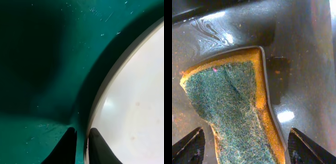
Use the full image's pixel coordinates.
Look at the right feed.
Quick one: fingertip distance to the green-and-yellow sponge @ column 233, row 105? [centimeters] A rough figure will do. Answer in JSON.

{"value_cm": 2}

